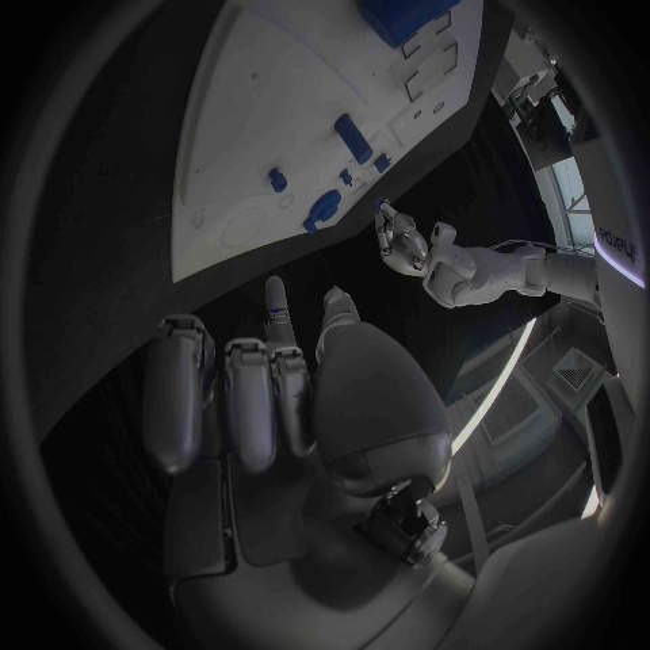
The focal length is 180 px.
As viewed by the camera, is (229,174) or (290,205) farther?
(290,205)

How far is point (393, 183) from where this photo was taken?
0.432 meters

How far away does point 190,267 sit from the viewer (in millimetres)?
180

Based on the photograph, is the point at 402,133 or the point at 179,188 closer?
the point at 179,188

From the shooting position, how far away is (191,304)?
263 mm

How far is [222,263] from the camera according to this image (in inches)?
9.52

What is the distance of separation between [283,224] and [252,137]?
17.5 centimetres

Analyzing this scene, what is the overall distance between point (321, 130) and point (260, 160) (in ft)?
0.186

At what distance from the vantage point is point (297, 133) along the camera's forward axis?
11.1cm

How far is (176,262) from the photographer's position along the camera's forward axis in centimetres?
15.4

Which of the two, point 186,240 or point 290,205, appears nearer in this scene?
point 186,240

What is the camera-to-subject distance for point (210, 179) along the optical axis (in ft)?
0.313

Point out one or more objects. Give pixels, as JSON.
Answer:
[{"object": "board", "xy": [285, 110]}]

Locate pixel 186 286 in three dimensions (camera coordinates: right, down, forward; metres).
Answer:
(-0.192, -0.043, 0.212)

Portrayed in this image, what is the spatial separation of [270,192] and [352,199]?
0.878 ft

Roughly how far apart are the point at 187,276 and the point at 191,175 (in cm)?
15.2

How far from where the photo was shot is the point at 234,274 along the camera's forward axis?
0.991ft

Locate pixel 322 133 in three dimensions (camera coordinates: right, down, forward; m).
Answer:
(0.001, -0.133, 0.125)
